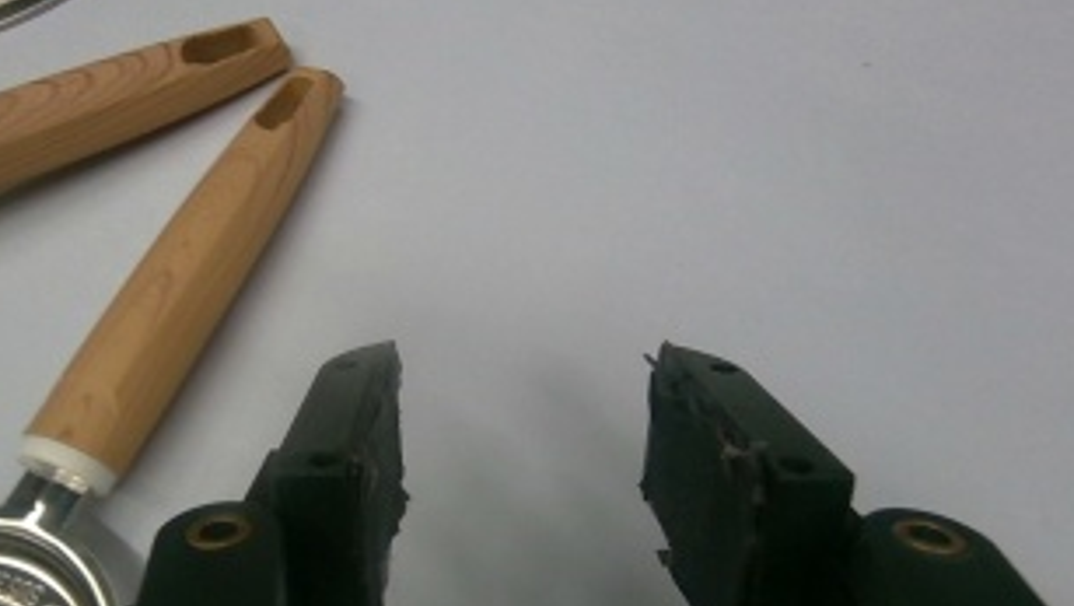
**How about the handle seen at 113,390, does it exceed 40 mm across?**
no

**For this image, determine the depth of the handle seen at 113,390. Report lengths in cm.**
14.7 cm

